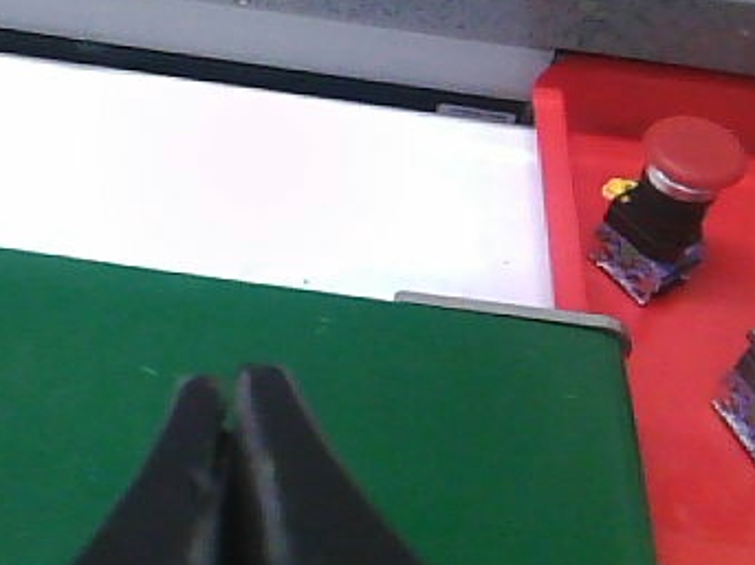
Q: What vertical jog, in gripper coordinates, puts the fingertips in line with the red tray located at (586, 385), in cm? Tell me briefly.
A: The gripper should go 12.0 cm down.
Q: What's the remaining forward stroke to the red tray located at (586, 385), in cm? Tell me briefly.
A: Approximately 20.7 cm.
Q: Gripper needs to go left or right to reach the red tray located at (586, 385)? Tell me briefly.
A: The red tray located at (586, 385)? right.
